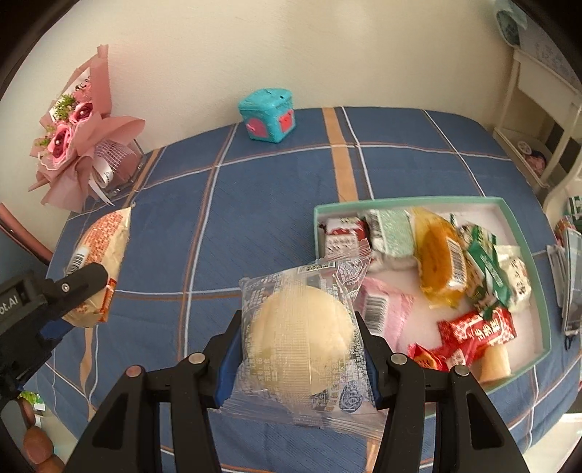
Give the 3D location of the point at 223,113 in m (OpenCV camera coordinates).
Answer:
(-0.159, -0.317, 0.404)

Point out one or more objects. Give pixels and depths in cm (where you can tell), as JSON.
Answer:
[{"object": "teal-rimmed snack box", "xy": [538, 284]}, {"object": "clear-wrapped pale round bun", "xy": [302, 335]}, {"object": "small teal cube box", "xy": [269, 116], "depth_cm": 31.0}, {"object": "pink flower bouquet", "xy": [80, 146]}]

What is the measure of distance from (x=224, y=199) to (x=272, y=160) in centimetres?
10.1

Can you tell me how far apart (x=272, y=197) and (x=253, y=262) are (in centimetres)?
9.8

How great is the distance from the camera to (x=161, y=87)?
316 mm

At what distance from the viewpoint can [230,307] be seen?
236 mm

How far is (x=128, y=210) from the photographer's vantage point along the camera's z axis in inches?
5.16

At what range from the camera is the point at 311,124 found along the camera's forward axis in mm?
375

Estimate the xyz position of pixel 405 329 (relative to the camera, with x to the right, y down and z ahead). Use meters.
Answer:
(0.110, 0.072, 0.195)

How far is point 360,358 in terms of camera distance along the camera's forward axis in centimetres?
8.2

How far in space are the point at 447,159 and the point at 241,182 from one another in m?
0.346

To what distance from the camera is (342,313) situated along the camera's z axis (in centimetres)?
9.5

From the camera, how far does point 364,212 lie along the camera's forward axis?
241mm

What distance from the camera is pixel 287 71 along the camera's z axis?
0.330 metres

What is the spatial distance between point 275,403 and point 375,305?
12.5 cm

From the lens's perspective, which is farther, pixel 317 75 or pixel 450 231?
pixel 317 75

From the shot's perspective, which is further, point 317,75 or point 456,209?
point 317,75

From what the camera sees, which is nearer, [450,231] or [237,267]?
[450,231]
